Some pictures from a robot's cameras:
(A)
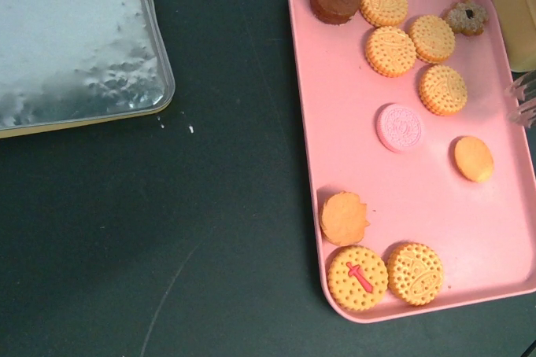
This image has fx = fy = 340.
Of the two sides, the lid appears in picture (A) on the left.
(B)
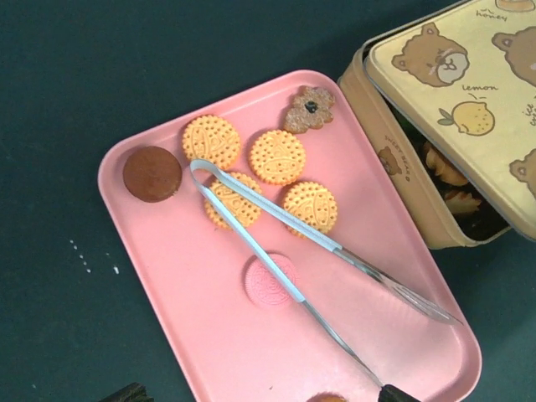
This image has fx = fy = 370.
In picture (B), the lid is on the right.
